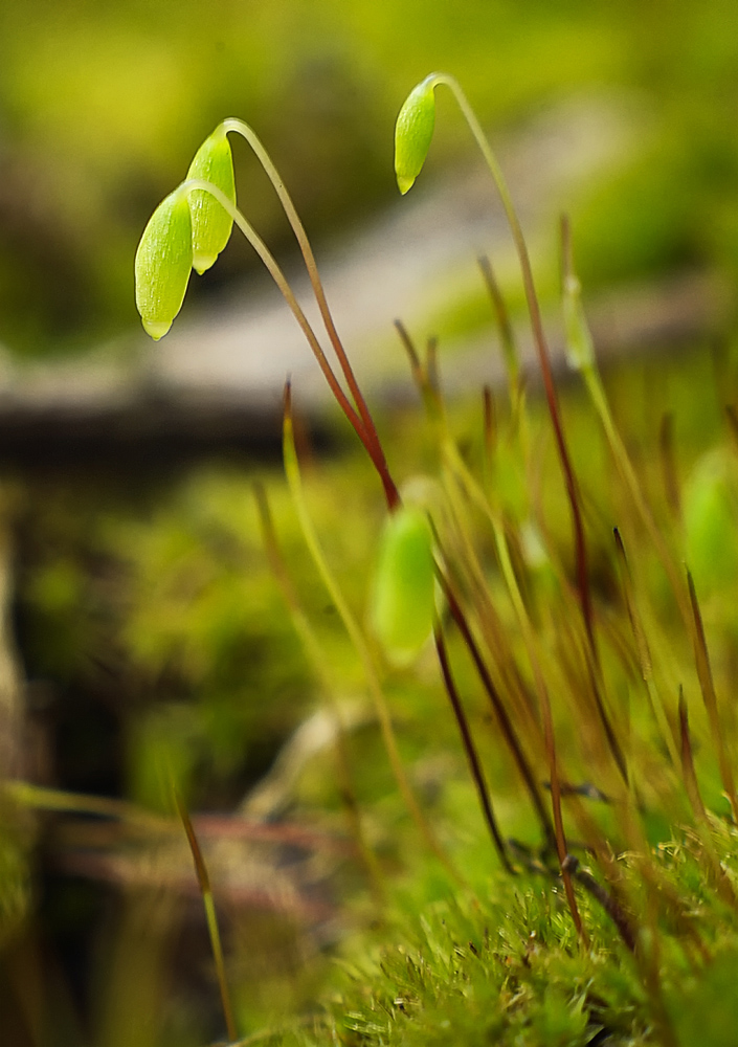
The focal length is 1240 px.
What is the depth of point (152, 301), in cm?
2.8
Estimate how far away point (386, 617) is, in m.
0.026
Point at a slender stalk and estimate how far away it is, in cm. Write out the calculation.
Position in the image: (538, 346)
Edges: (454, 78), (593, 651)
Span in the image = √((593 − 454)² + (651 − 78)²) = 590 px
Real span ≈ 1.4 cm
Depth = focal length × real span ÷ span in the image = 1240 × 1.4 ÷ 590 = 2.9 cm
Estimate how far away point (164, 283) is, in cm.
2.8
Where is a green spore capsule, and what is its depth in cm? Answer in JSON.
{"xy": [403, 585], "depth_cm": 2.6}
